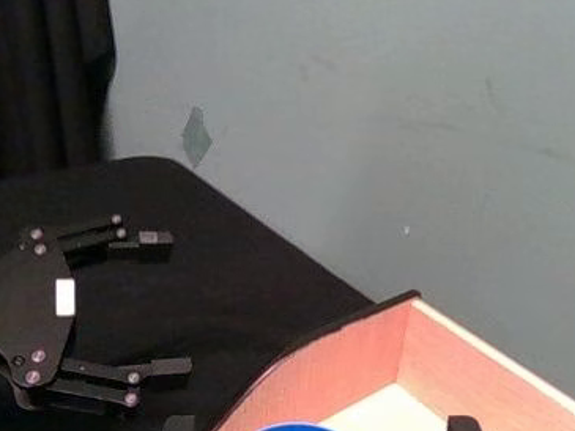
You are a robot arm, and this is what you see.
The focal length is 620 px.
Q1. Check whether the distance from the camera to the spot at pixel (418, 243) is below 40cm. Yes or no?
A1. no

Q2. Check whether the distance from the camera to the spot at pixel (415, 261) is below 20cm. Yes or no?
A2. no

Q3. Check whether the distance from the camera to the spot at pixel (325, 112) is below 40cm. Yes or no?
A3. no

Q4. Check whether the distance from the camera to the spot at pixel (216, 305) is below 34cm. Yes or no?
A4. no

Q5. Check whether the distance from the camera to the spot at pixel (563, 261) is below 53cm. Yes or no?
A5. yes

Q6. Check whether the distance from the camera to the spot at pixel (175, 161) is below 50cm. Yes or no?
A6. no

